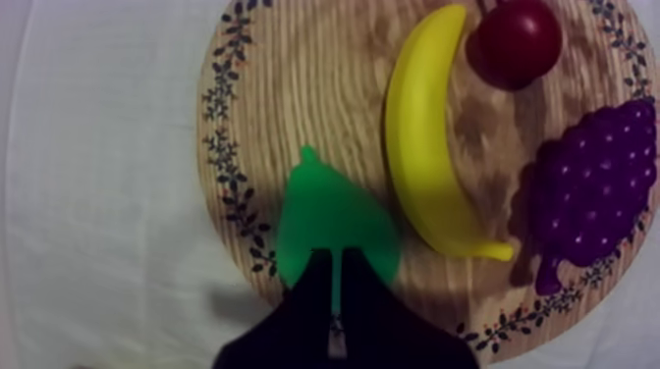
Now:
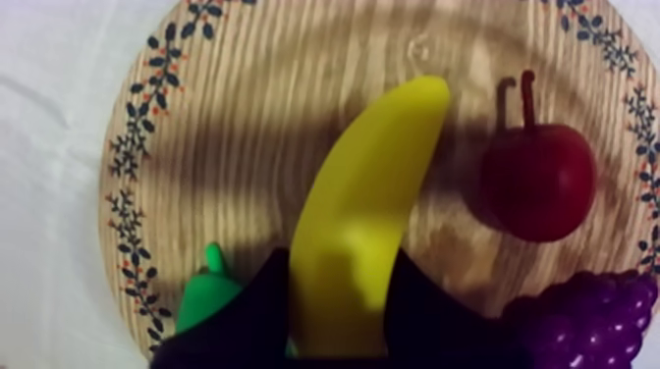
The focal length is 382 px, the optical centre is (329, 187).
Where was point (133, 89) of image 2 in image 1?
[216, 53]
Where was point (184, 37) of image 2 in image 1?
[249, 9]
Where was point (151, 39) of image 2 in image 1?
[224, 16]
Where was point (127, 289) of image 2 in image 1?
[227, 216]
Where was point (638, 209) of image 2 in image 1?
[613, 54]
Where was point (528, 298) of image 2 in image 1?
[553, 141]
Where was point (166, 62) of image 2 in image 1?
[239, 29]
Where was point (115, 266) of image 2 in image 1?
[215, 197]
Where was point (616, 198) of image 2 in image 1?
[591, 50]
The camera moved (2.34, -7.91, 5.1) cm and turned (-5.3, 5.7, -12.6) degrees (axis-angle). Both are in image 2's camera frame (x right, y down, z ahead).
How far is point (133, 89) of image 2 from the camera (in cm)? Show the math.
In image 1: (216, 53)
Lens distortion: too large to triangulate
Depth ≈ 16.9 cm
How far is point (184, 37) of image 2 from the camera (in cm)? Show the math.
In image 1: (249, 9)
Lens distortion: too large to triangulate
Depth ≈ 16.3 cm
